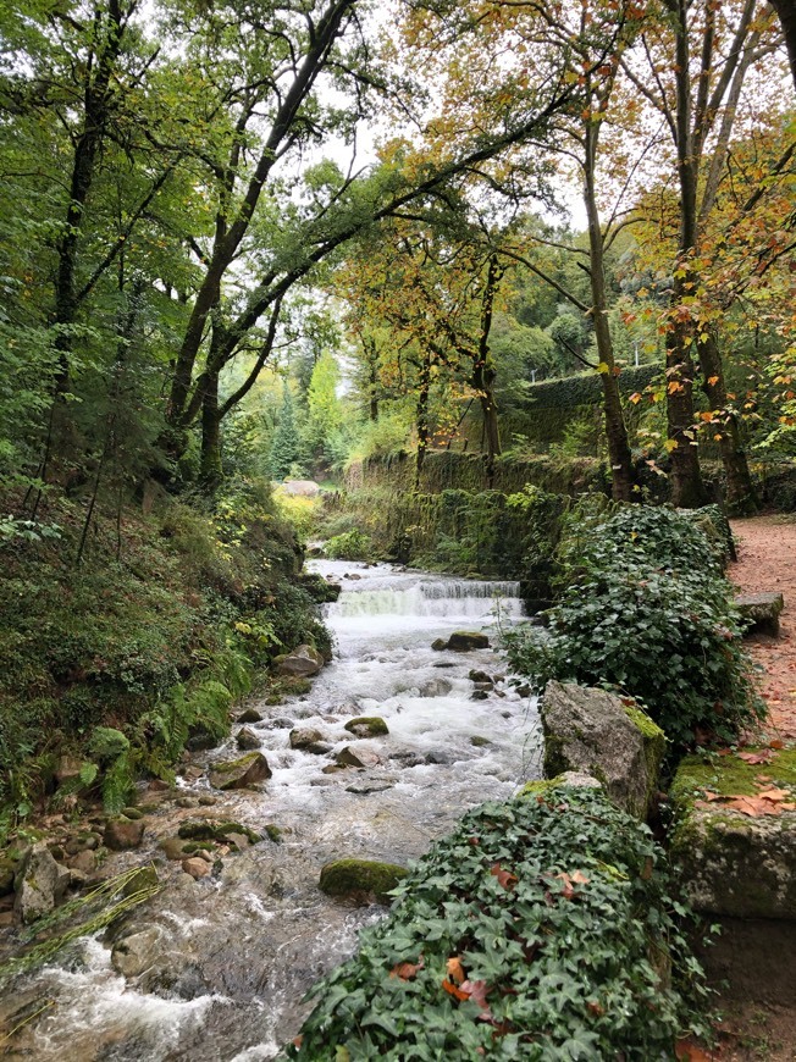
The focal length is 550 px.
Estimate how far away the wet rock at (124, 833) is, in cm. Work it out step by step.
Edge pixels: (103, 833), (144, 833)
Real span ~ 34.1 cm
Span in pixels = 144 - 103 = 41 px
Distance from the camera = focal length * real span / span in pixels = 550 * 34.1 / 41 = 457.4 cm
